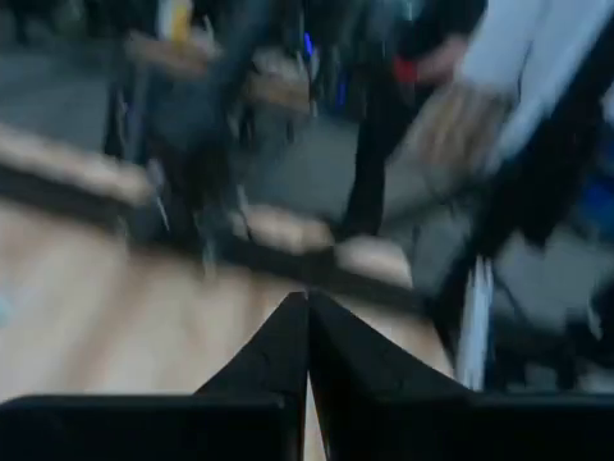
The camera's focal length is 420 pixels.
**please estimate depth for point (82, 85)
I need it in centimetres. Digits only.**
333.1

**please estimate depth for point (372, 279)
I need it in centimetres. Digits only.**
57.4

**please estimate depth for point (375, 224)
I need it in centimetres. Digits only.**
50.0

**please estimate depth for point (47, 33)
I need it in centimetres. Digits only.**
408.2

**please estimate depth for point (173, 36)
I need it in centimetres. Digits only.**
169.6

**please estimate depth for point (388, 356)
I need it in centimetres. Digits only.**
7.0

